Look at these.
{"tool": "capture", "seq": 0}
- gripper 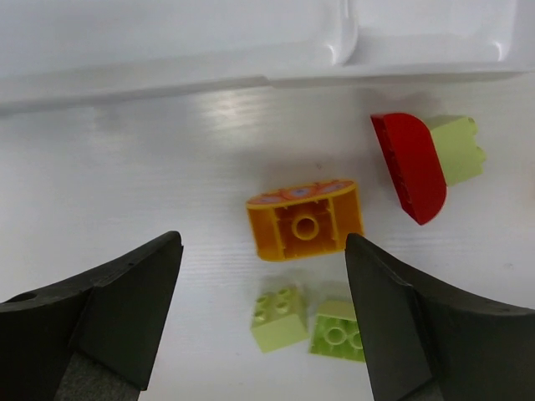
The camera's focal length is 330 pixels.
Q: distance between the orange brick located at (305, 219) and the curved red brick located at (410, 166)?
around 6.0 centimeters

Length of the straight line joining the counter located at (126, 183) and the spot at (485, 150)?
around 22.4 centimeters

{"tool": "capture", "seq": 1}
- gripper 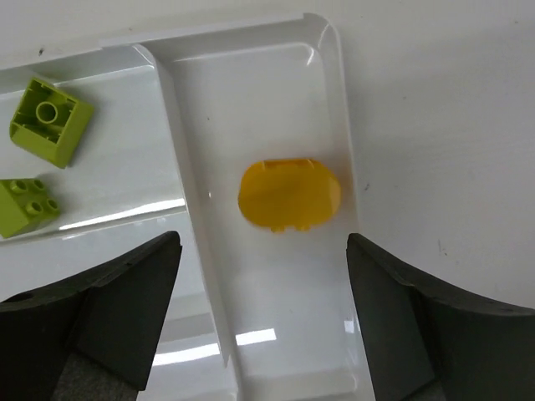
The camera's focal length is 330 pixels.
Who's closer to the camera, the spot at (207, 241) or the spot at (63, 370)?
the spot at (63, 370)

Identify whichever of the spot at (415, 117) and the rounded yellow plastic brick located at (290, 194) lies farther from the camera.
the spot at (415, 117)

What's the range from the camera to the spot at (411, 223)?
around 24.0 centimeters

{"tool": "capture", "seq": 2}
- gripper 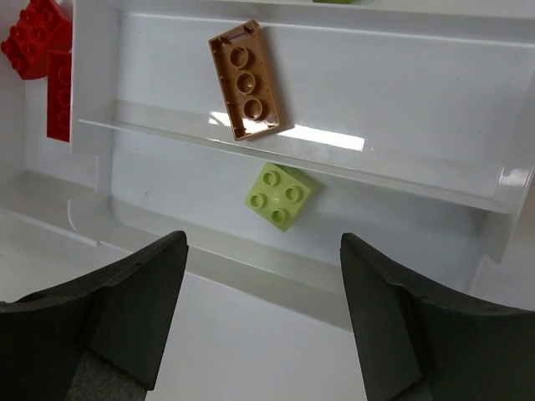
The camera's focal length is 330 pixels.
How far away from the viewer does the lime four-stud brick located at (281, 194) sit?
around 19.2 centimeters

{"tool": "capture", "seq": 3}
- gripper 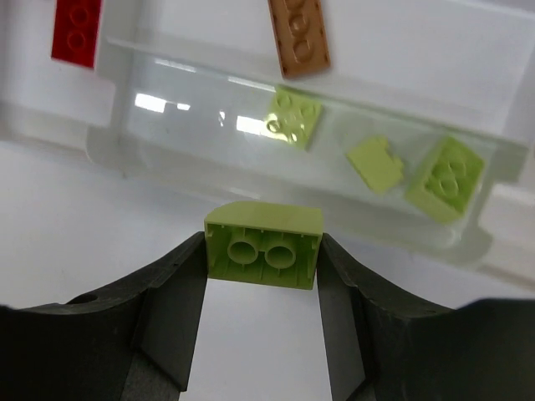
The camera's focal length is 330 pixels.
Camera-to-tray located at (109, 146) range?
around 24.1 centimeters

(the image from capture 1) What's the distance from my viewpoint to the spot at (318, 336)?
around 24.5 centimeters

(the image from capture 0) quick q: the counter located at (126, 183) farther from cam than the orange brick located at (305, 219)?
yes

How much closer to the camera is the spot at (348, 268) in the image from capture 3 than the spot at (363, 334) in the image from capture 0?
2.0 centimeters

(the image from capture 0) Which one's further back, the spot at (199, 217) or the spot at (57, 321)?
the spot at (199, 217)

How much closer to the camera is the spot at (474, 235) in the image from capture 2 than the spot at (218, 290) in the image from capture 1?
5.8 centimeters

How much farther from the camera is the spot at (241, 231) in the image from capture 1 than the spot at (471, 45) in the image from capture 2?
7.0 centimeters

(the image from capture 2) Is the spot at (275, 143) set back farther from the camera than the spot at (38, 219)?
no

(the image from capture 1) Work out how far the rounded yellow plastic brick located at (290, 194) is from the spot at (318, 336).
around 11.7 centimeters

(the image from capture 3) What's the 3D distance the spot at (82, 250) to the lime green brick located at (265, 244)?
around 20.7 centimeters

